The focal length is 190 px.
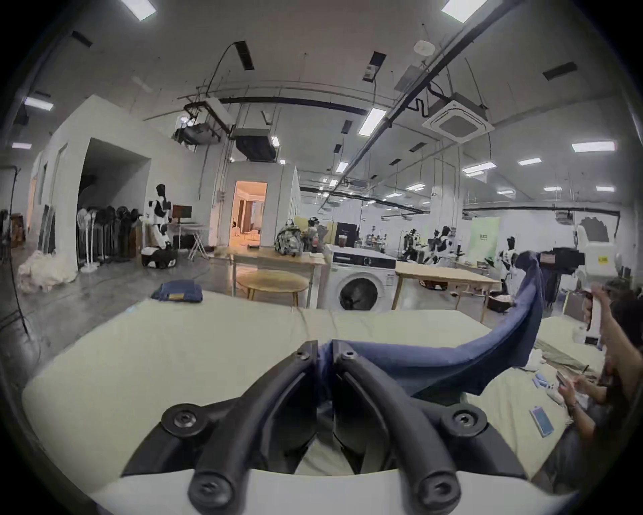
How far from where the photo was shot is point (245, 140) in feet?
14.661

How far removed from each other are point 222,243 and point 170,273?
355.9cm

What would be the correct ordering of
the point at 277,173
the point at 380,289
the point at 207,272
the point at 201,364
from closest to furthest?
the point at 201,364
the point at 380,289
the point at 207,272
the point at 277,173

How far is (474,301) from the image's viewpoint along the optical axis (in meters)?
3.424

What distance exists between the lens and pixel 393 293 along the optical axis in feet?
5.624

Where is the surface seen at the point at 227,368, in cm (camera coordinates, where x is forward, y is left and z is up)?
(46.1, 28.0, -32.9)

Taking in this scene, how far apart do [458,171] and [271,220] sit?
727.9cm

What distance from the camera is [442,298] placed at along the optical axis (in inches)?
138.56

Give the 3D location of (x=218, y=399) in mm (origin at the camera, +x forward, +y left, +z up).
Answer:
(342, 257, -350)

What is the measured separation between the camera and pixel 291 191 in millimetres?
6190

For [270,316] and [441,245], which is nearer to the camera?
[270,316]

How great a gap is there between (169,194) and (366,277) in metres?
5.430

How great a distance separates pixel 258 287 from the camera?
1.644m

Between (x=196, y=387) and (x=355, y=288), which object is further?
(x=355, y=288)

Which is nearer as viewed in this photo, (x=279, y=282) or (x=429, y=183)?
(x=279, y=282)

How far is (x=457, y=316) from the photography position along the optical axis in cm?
108.7

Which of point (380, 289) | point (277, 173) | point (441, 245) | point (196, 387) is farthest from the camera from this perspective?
point (277, 173)

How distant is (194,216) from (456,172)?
9.411m

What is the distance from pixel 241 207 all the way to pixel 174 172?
273.3 cm

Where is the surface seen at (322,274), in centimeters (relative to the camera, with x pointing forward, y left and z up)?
(166.2, -0.1, -14.6)

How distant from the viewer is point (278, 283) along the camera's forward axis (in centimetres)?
183.8

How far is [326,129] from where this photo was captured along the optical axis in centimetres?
675.6

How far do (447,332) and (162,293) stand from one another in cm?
151.3
